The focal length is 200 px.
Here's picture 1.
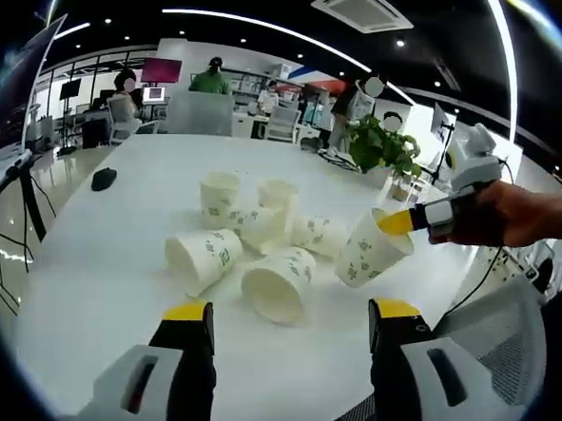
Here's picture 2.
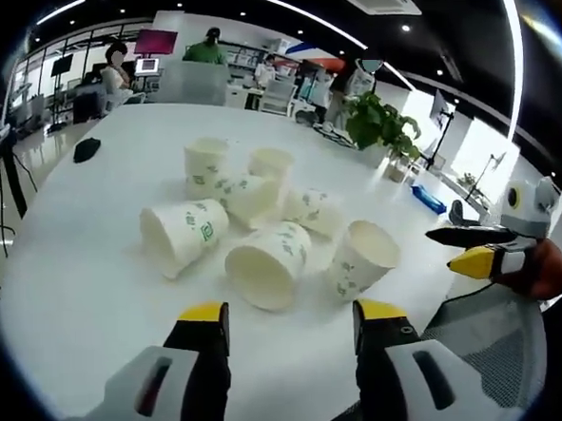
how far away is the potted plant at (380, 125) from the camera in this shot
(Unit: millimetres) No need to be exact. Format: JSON {"answer_mm": 644}
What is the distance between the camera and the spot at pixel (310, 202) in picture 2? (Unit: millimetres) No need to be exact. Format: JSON {"answer_mm": 282}
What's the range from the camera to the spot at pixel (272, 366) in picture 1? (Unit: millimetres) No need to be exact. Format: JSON {"answer_mm": 162}
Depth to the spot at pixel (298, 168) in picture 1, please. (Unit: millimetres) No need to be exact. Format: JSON {"answer_mm": 767}
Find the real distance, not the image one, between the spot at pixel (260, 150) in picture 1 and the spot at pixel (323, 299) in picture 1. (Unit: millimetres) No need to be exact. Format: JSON {"answer_mm": 757}
